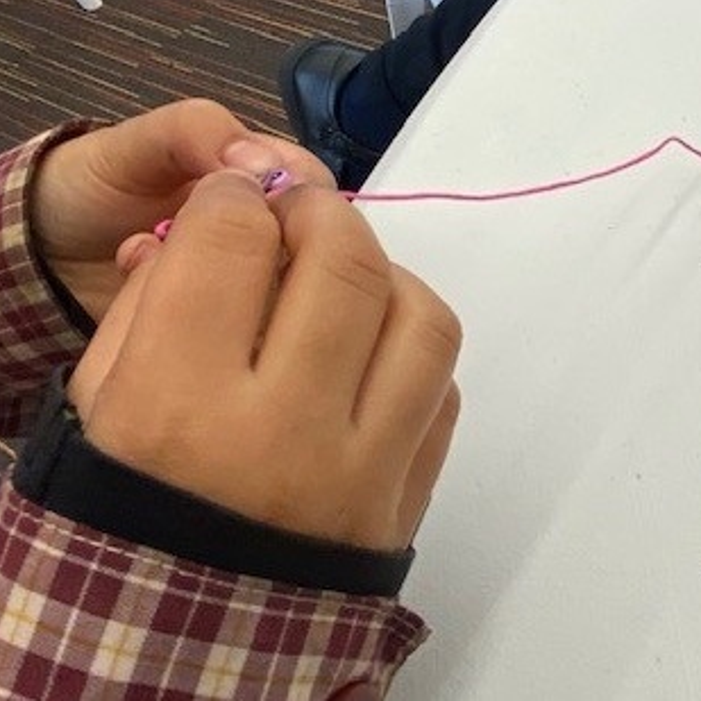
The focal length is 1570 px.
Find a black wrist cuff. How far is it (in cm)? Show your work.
Location: (182, 518)
Opposite edges: (19, 454), (395, 590)
Size in the image = sqrt((395 - 19)^2 + (590 - 454)^2) = 400 px
Actual size: about 7.8 cm
Depth = focal length * actual size / size in the image = 1570 * 7.8 / 400 = 30.6 cm
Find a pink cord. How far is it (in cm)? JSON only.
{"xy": [618, 169], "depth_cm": 44.2}
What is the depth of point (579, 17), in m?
0.490
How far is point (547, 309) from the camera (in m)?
0.408
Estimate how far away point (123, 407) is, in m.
0.306
